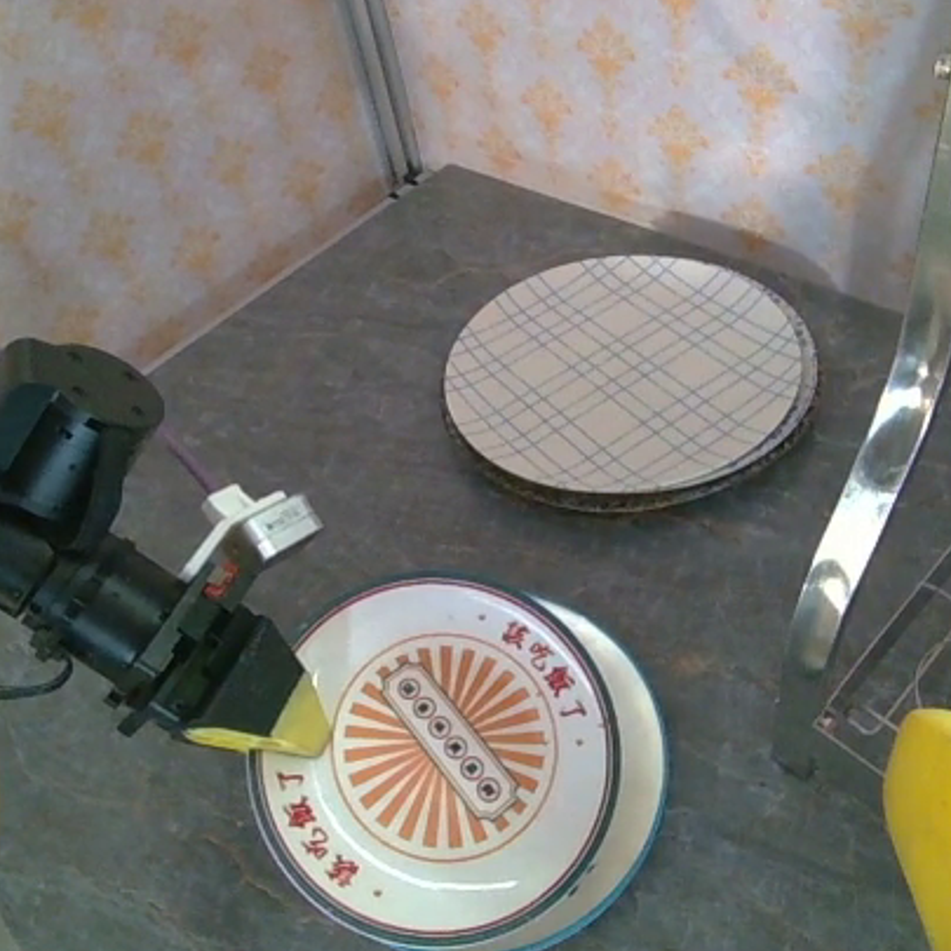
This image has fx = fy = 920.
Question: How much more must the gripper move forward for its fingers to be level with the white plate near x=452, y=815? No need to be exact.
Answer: 9 inches more.

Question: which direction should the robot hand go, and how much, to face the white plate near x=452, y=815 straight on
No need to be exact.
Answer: I'd say 0 inches right and 11 inches down.

